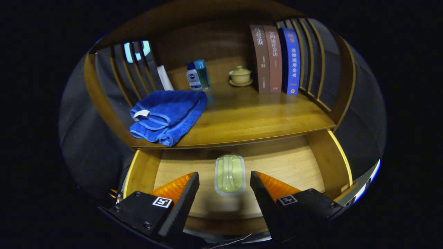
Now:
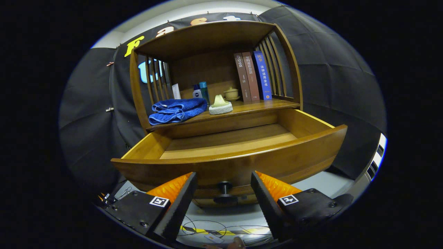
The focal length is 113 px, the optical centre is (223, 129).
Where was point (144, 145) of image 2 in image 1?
[136, 172]
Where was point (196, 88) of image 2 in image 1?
[190, 68]
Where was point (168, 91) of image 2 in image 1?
[152, 75]
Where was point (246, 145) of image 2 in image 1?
[257, 164]
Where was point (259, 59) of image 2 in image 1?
[290, 39]
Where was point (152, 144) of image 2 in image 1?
[145, 163]
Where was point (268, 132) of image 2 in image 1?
[284, 142]
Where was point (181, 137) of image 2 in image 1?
hidden
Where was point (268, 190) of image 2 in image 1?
on the gripper
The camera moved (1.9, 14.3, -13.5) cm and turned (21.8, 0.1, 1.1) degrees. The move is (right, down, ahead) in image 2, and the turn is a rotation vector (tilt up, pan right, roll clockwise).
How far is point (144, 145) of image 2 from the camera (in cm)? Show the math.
Same point in image 1: (136, 172)
Lens distortion: too large to triangulate
Estimated depth ≈ 28.7 cm
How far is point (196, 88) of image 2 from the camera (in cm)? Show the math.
Same point in image 1: (190, 68)
Lens distortion: too large to triangulate
Estimated depth ≈ 56.1 cm
